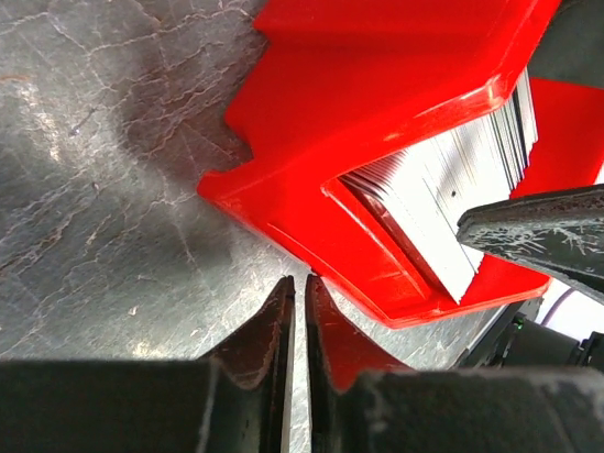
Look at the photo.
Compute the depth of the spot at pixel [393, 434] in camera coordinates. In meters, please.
0.031
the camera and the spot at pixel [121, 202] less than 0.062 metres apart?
nope
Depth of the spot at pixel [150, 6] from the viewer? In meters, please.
0.106
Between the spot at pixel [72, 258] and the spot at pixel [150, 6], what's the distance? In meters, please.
0.066
